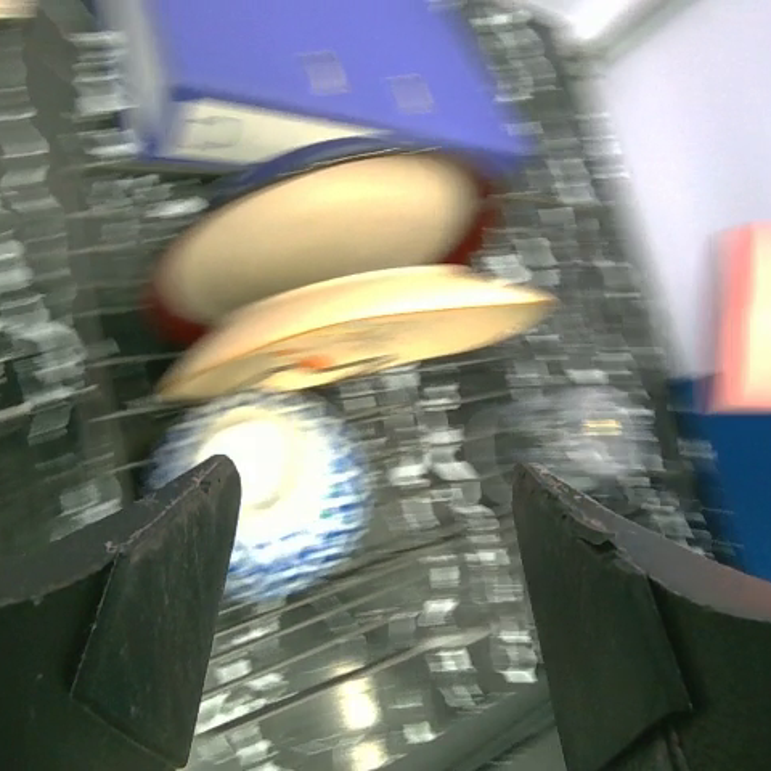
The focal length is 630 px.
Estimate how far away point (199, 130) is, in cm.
39.5
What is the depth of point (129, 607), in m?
0.084
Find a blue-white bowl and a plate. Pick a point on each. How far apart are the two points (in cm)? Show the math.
Blue-white bowl: pixel (304, 521), depth: about 30.5 cm
Plate: pixel (346, 208), depth: about 30.3 cm
Gap across the image: about 15.3 cm
Depth gap = 30.5 - 30.3 = 0.2 cm
Total distance = sqrt(gap across the image^2 + depth gap^2) = sqrt(15.3^2 + 0.2^2) = 15.3 cm
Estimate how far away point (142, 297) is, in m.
0.391
